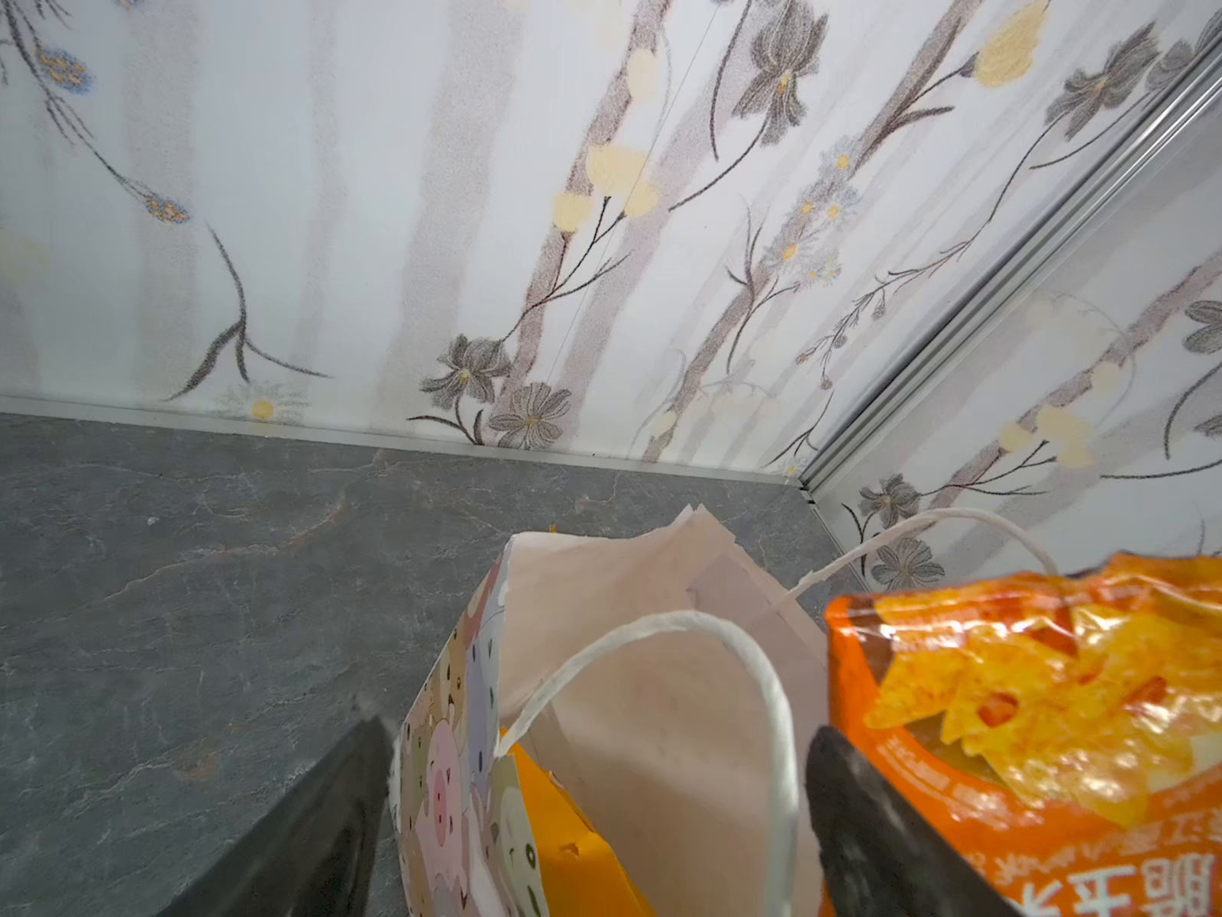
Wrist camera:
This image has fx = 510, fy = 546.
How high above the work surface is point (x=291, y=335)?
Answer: 8.1cm
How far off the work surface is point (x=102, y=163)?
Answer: 18.7cm
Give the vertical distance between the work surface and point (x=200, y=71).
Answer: 26.2cm
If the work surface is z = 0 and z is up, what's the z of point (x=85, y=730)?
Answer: 0.0cm
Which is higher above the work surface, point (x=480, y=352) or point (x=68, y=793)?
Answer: point (x=480, y=352)
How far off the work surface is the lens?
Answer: 41.7cm
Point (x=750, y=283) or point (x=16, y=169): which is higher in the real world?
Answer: point (x=750, y=283)
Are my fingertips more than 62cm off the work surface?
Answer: no
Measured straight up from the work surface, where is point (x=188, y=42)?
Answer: 27.5cm
